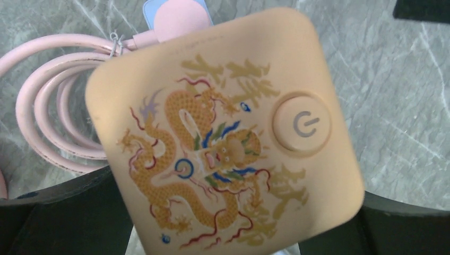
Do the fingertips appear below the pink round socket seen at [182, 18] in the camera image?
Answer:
Yes.
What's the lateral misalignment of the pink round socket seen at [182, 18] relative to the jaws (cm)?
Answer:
About 2.1 centimeters to the left, I think.
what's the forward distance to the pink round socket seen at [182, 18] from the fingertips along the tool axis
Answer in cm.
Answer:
Approx. 6.4 centimeters.
